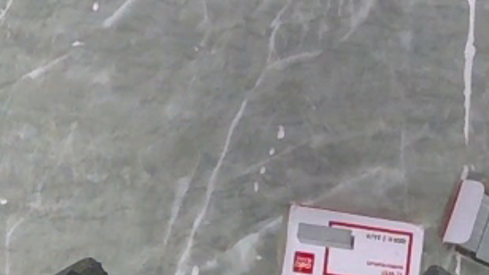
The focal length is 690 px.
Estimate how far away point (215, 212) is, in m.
0.340
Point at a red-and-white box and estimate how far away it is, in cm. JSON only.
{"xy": [353, 253], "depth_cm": 33.5}
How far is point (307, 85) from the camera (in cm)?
35.6
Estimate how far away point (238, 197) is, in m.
0.343
